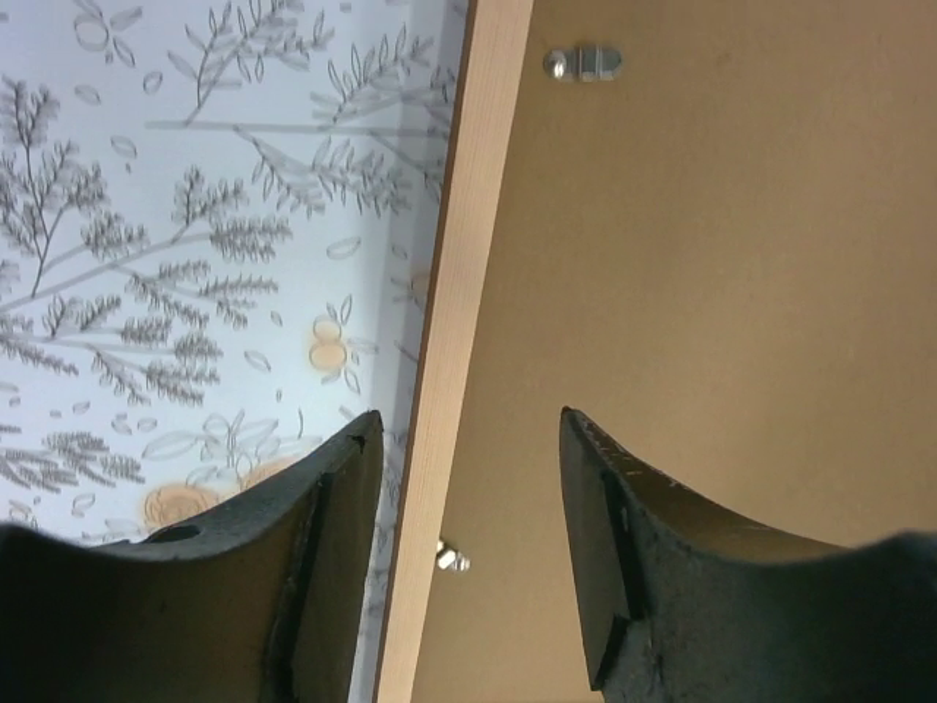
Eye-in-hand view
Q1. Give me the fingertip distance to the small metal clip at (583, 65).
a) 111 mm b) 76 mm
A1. a

